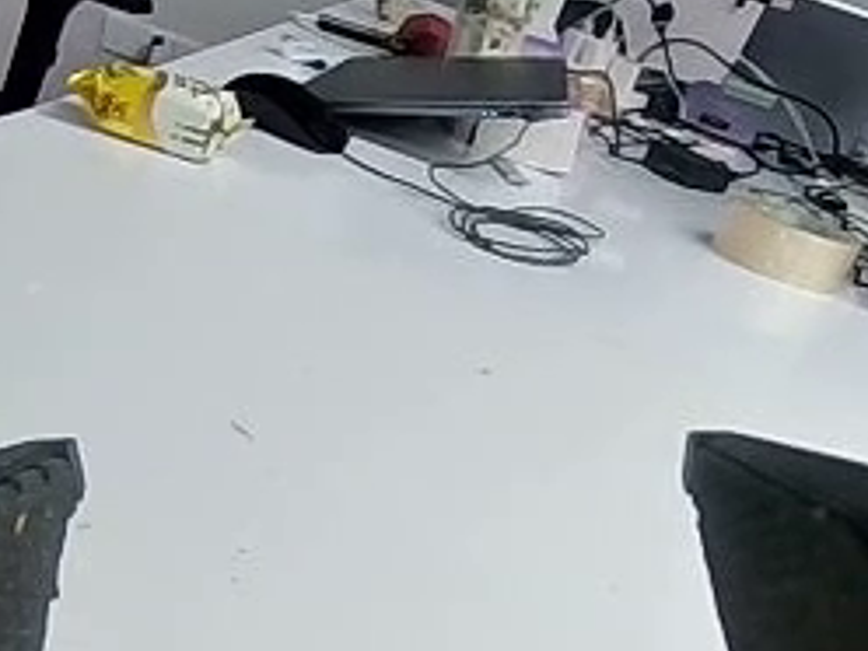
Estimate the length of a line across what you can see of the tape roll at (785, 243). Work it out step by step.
True span: about 11.3 cm
Opposite edges: (725, 218), (855, 270)
Apparent span = sqrt((855 - 725)^2 + (270 - 218)^2) = 140 px
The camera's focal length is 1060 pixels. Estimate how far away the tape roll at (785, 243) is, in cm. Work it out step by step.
Depth = focal length * true span / apparent span = 1060 * 11.3 / 140 = 85.6 cm
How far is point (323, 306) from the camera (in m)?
0.514
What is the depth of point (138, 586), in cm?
28.8
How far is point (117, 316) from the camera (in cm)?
43.1
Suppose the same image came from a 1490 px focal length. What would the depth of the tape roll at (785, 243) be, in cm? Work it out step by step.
Depth = focal length * true span / apparent span = 1490 * 11.3 / 140 = 120.3 cm
